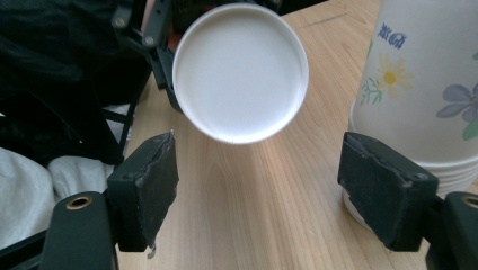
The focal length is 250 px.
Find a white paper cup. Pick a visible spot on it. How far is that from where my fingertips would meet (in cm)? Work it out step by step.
Where the fingertips would meet: at (257, 149), depth ~ 11.2 cm
White paper cup: at (241, 66), depth ~ 9.6 cm
Forward = object depth - fingertip depth = 9.6 - 11.2 = -1.6 cm
Right of the fingertips ~ -0.7 cm
Down from the fingertips ~ -3.3 cm
Total distance = sqrt(forward**2 + right**2 + down**2) = sqrt((-1.6)**2 + (-0.7)**2 + (-3.3)**2) = 3.7 cm
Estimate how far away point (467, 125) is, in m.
0.101
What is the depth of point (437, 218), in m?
0.063
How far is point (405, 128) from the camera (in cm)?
11.3
